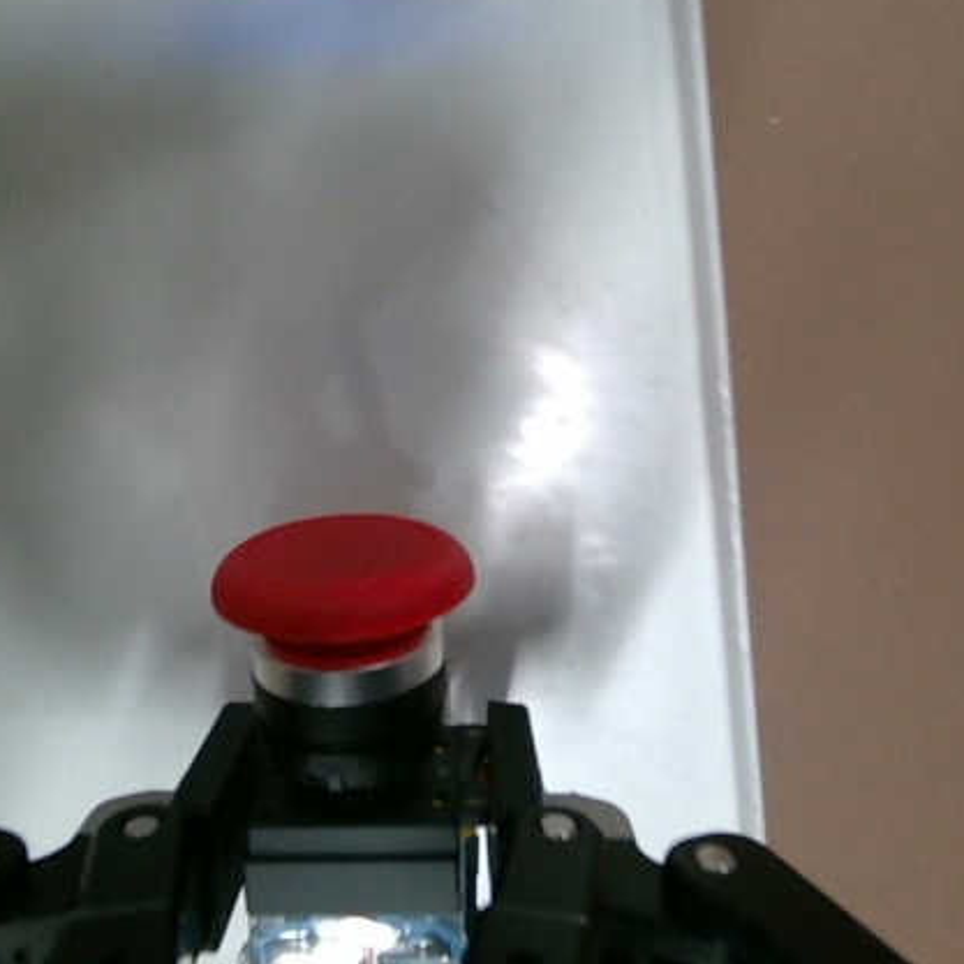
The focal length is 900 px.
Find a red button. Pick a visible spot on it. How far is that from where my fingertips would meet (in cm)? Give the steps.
Where the fingertips would meet: at (379, 759), depth: about 16.4 cm
Red button: at (343, 590), depth: about 12.8 cm
Ahead = object depth - fingertip depth = 12.8 - 16.4 = -3.6 cm
Right of the fingertips: about -0.3 cm
Down from the fingertips: about -3.7 cm
Total distance = sqrt(ahead^2 + right^2 + down^2) = sqrt((-3.6)^2 + (-0.3)^2 + (-3.7)^2) = 5.2 cm
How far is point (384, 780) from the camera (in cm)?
12.9
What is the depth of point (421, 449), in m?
0.195
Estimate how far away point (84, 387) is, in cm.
19.1
